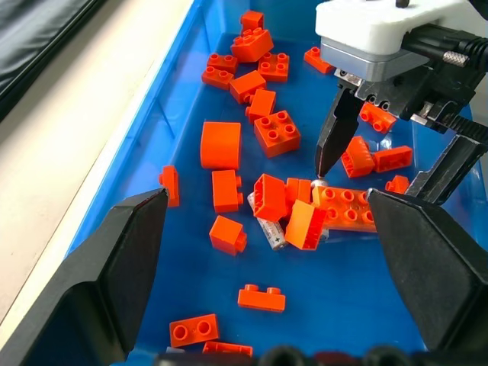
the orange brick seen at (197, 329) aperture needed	1.4 cm
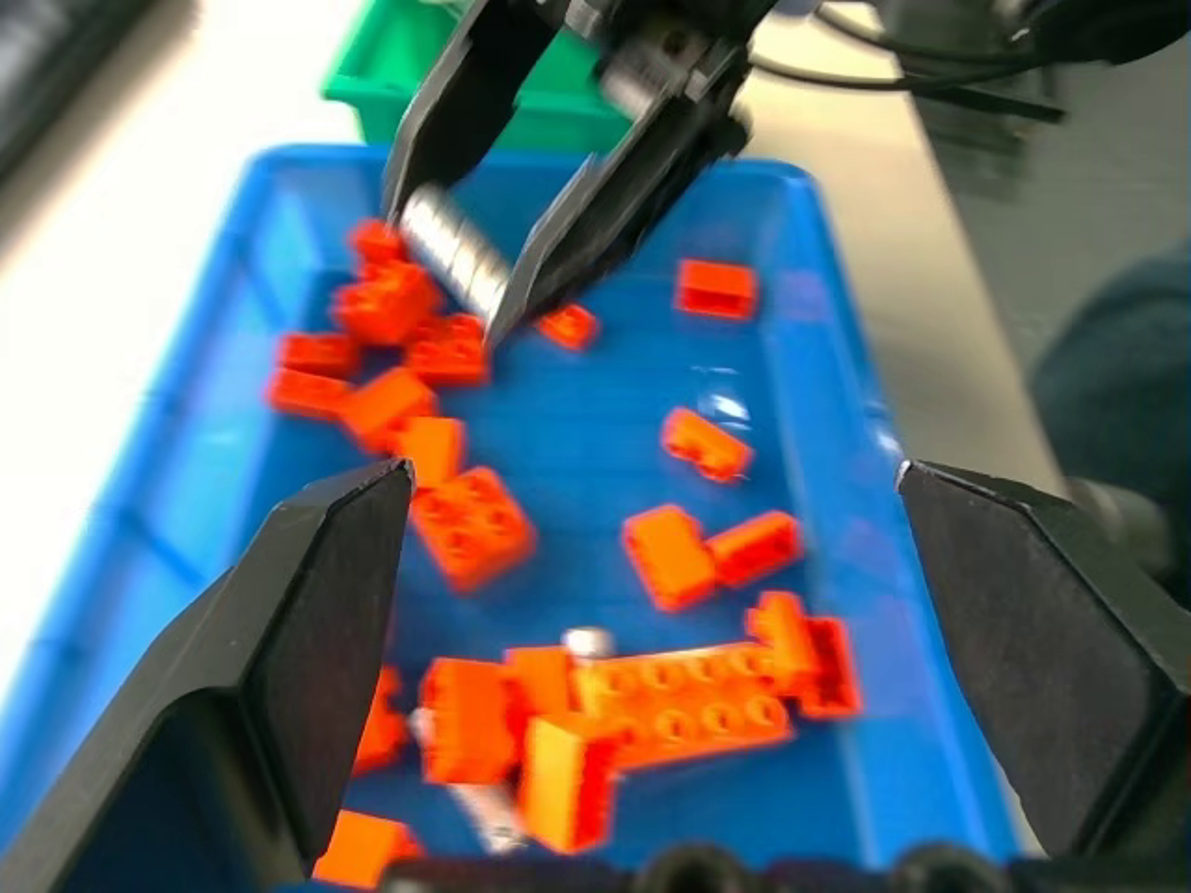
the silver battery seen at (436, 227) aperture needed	1.6 cm
